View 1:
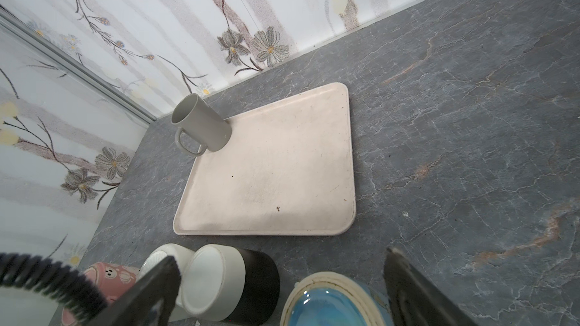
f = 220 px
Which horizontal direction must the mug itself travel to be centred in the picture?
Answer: Right.
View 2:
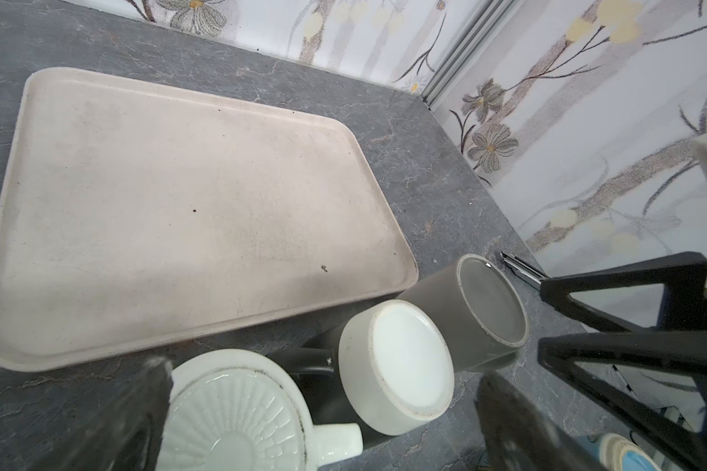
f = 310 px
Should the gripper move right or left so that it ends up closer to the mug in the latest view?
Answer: Right.
